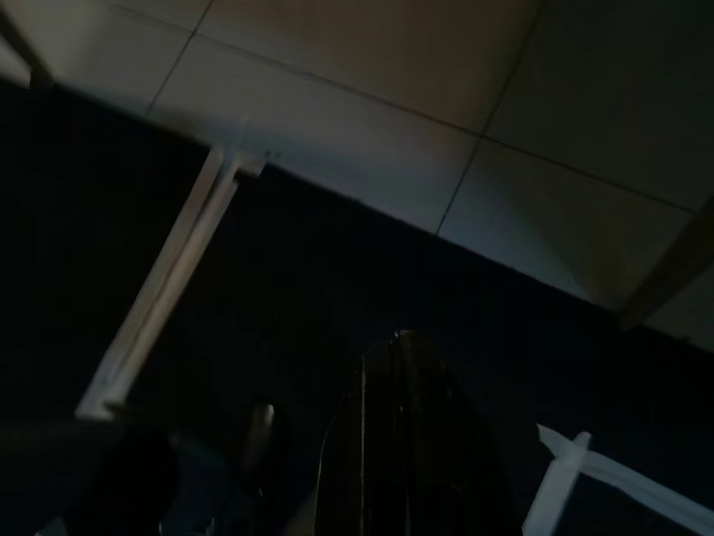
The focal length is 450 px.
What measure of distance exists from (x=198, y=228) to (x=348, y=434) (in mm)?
522

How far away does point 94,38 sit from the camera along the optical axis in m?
0.719

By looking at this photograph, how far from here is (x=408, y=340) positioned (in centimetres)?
9.6

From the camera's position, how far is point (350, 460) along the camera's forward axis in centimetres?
7.0

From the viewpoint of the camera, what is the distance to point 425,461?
0.067 metres

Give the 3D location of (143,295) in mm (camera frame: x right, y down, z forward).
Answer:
(-259, 40, 540)

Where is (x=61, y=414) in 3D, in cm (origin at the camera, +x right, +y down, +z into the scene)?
(-34.2, 17.6, 51.7)

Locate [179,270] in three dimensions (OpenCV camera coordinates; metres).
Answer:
(-0.215, 0.010, 0.540)

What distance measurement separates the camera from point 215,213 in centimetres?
55.6

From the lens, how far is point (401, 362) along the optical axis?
0.285 ft

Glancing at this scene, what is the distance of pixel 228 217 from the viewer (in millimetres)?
551

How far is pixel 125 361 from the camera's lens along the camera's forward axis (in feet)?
1.711

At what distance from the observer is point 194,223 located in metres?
0.557
